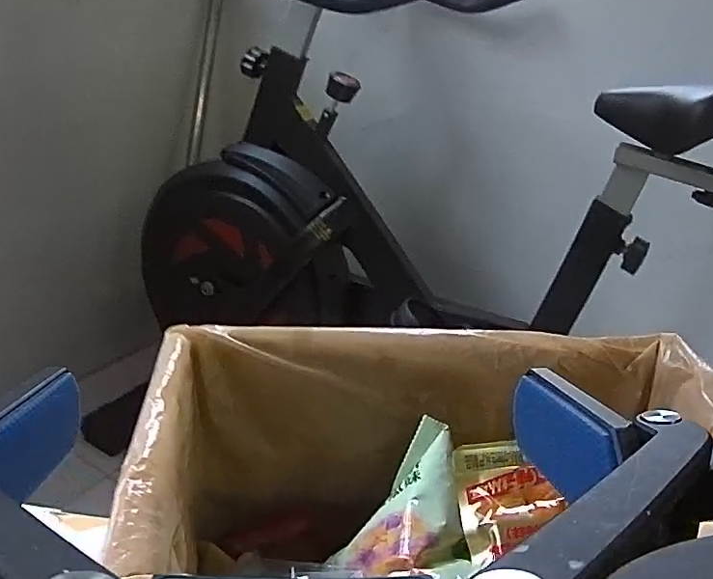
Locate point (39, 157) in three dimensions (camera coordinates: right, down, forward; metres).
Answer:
(-0.575, -0.231, 1.208)

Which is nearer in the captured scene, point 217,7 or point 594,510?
point 594,510

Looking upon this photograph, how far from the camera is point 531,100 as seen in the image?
1.245 meters

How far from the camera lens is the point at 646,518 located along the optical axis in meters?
0.077

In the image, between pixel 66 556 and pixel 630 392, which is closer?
pixel 66 556

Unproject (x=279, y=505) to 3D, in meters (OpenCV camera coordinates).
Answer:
(-0.044, 0.130, 0.420)

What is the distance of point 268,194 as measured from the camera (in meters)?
1.228

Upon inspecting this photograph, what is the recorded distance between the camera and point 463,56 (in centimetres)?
127.9

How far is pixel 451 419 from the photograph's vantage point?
0.409 meters

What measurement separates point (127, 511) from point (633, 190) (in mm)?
882

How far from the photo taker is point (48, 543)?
68 millimetres

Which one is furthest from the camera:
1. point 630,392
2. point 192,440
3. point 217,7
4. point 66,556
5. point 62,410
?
point 217,7

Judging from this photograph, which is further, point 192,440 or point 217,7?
point 217,7

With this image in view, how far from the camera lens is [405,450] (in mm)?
412

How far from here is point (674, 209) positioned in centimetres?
117.8

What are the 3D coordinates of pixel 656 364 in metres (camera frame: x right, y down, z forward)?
(0.183, 0.049, 0.413)

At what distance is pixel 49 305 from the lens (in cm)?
134.6

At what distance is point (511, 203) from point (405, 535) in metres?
1.069

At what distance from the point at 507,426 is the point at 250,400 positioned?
0.149 m

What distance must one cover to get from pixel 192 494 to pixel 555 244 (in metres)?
1.040

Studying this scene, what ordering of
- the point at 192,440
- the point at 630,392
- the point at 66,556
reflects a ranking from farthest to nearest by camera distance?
1. the point at 630,392
2. the point at 192,440
3. the point at 66,556

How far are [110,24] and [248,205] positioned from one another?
1.468 feet

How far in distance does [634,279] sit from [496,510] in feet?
3.421
